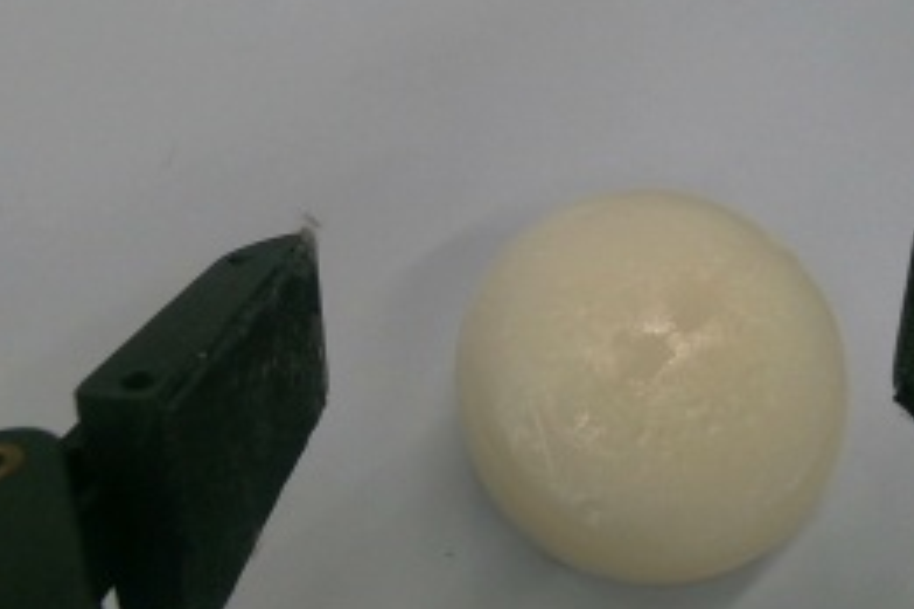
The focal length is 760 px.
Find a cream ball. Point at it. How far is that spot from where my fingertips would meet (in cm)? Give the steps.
Where the fingertips would meet: at (597, 281), depth ≈ 11.4 cm
Cream ball: at (649, 386), depth ≈ 11.8 cm
Forward = object depth − fingertip depth = 11.8 − 11.4 = 0.4 cm
Right of the fingertips ≈ 0.9 cm
Down from the fingertips ≈ 1.7 cm
Straight-line distance = √(forward² + right² + down²) = √(0.4² + 0.9² + 1.7²) = 2.0 cm
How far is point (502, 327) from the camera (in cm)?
12.5
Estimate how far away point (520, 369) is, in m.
0.121
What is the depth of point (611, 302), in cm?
12.4
